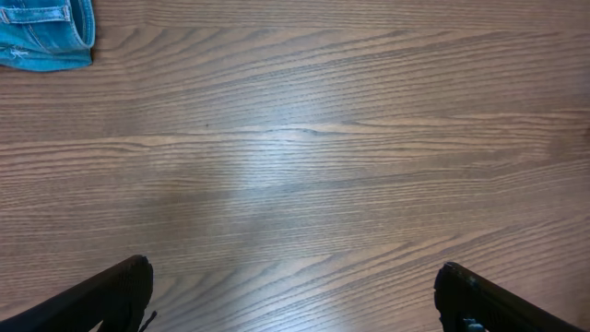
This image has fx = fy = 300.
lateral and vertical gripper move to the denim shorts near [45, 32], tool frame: 226 millimetres left and 63 millimetres up
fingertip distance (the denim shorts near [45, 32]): 323 millimetres
